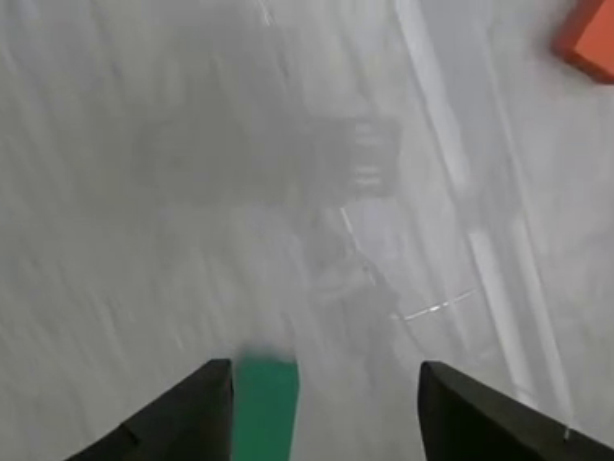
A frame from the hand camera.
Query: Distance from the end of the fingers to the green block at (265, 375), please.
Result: 0.098 meters
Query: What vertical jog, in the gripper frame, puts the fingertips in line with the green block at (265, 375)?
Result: down 0.047 meters
